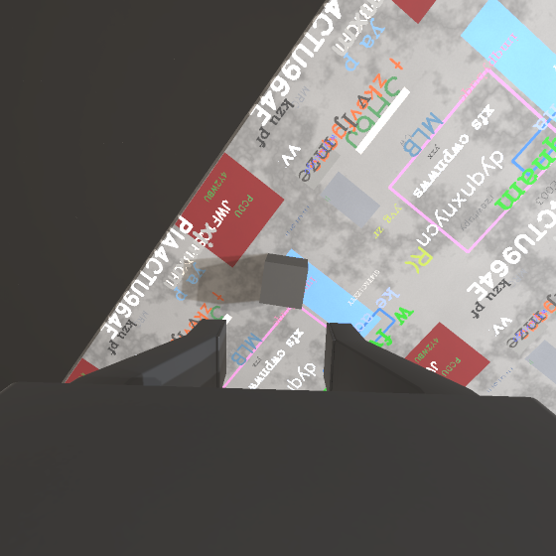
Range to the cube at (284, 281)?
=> Depth: 209mm.
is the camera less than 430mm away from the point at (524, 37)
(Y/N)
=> Y
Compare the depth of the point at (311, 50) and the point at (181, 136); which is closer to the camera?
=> I'd say the point at (311, 50).
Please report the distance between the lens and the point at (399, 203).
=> That's 219mm.
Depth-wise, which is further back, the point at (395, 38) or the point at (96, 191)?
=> My answer is the point at (96, 191).
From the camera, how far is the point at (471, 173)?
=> The point at (471, 173) sits about 213mm away.
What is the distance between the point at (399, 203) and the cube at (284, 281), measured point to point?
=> About 79mm.
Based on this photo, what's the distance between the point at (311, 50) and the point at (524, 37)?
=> Best guess: 107mm.
